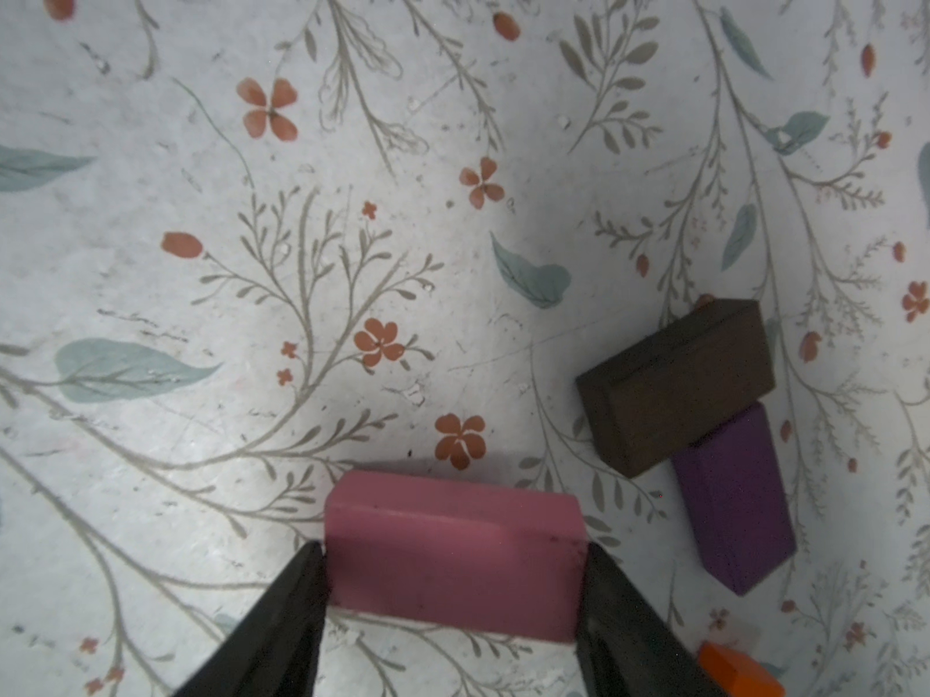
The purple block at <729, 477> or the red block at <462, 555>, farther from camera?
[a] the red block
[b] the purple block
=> b
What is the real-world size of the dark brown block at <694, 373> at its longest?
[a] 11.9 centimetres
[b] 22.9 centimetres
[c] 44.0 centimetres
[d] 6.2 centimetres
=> d
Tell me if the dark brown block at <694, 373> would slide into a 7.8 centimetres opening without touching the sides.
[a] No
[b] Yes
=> b
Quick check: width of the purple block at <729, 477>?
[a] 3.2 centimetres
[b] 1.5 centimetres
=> a
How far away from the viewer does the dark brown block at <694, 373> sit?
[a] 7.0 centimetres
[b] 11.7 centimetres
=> b
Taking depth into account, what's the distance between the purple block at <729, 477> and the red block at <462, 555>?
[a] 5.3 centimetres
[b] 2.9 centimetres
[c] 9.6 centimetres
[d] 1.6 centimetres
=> c
